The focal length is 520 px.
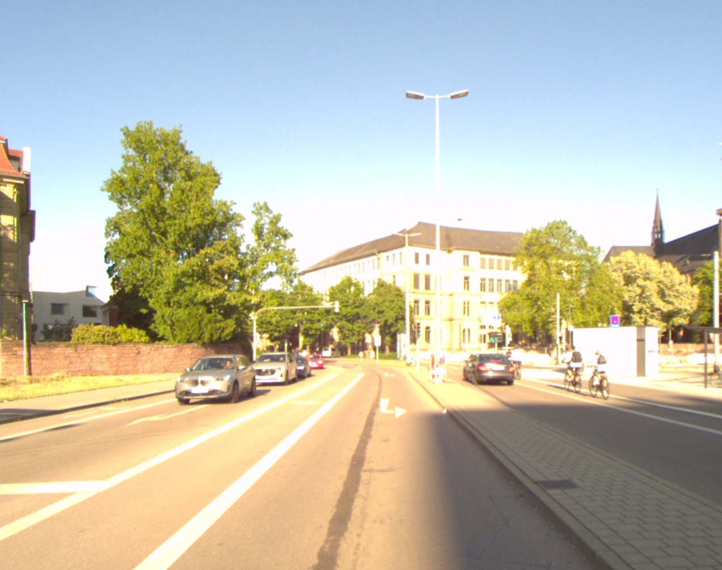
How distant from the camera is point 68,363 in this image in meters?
33.4

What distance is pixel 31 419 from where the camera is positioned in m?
14.0

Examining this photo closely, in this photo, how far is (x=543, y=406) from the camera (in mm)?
13860

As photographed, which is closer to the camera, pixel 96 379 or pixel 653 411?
pixel 653 411

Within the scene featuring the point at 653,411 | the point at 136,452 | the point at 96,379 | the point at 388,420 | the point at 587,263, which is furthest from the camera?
the point at 587,263

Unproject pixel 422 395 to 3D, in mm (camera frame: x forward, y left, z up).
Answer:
(17733, -2193, -3921)

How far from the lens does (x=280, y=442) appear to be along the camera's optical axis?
9.47 m

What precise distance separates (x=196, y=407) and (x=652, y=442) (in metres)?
13.5

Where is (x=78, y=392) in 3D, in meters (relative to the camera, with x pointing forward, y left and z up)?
(21.11, 11.36, -4.44)

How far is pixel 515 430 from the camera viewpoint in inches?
355

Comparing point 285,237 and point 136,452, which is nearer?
point 136,452

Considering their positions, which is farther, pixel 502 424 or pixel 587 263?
pixel 587 263

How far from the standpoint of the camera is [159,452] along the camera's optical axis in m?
9.07

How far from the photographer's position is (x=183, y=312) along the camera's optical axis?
1692 inches

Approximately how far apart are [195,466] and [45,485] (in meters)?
1.93

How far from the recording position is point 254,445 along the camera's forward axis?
946cm

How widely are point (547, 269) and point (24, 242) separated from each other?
64027mm

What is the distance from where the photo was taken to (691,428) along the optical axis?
33.2 ft

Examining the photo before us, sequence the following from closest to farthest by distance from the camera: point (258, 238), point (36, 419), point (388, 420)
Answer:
1. point (388, 420)
2. point (36, 419)
3. point (258, 238)

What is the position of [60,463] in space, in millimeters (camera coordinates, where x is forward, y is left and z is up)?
(8413, 4908, -2955)

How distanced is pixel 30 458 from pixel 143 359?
30102mm

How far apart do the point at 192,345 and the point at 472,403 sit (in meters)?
32.4

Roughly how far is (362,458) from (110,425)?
815cm
